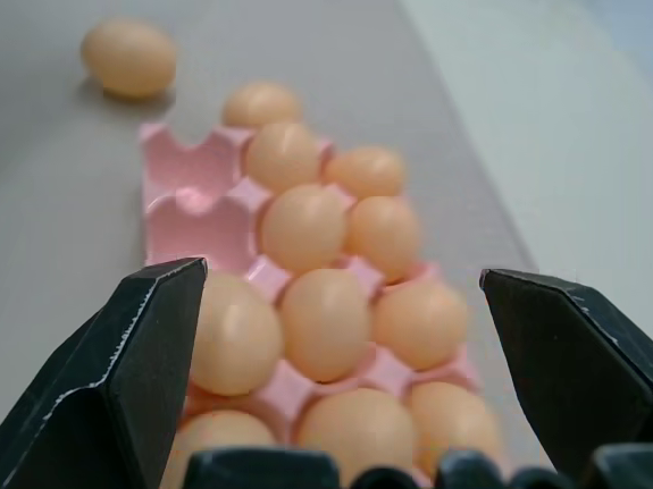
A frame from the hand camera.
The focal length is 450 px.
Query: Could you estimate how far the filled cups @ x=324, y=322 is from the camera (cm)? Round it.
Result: 17 centimeters
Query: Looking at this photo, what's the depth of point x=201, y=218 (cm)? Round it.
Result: 20 centimeters
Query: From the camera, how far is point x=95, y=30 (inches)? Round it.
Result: 9 inches
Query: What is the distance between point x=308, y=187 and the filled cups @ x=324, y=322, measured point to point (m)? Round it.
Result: 0.07 meters
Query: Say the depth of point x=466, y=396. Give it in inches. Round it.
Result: 7 inches
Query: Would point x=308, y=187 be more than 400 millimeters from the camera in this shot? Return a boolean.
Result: False
